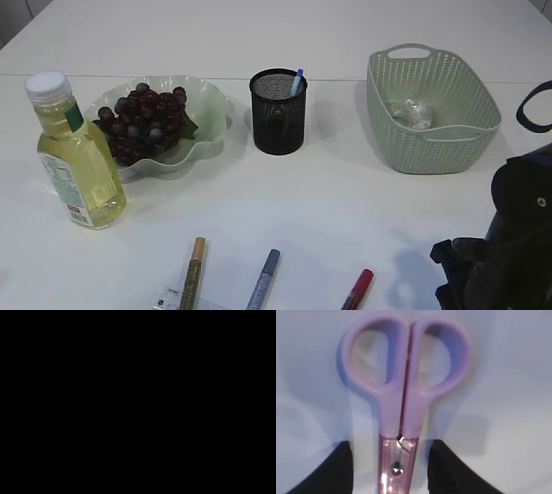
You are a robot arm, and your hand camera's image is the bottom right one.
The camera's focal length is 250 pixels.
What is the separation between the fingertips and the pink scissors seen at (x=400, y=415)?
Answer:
20 millimetres.
